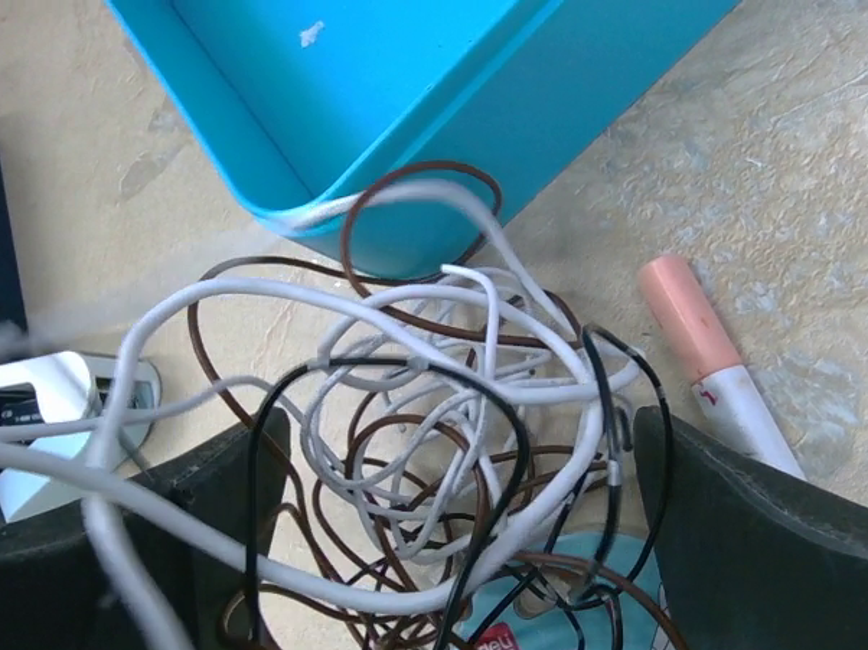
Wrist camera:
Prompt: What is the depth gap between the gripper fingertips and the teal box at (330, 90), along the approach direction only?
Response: Roughly 11.4 centimeters

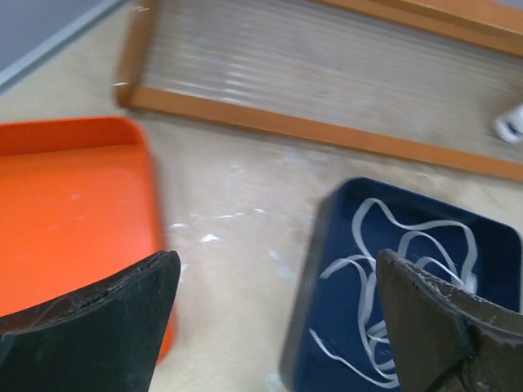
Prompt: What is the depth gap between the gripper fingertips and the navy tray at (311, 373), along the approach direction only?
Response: Roughly 0.9 centimeters

